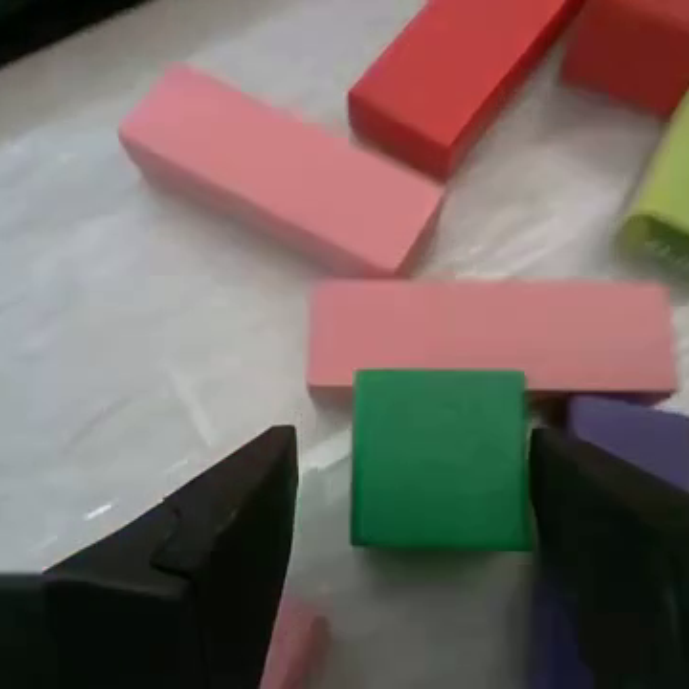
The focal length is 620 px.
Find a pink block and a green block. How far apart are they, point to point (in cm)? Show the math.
Pink block: at (490, 339), depth ≈ 11.7 cm
Green block: at (439, 460), depth ≈ 9.5 cm
Offset in the image plane ≈ 2.3 cm
Depth offset = 11.7 − 9.5 = 2.2 cm
Distance = √(offset in the image plane² + depth offset²) = √(2.3² + 2.2²) = 3.2 cm
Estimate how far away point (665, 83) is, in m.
0.143
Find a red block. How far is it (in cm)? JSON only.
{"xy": [458, 79], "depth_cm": 13.8}
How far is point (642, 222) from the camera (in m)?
0.133
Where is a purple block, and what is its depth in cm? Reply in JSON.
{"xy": [638, 441], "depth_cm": 11.1}
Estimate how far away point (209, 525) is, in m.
0.069
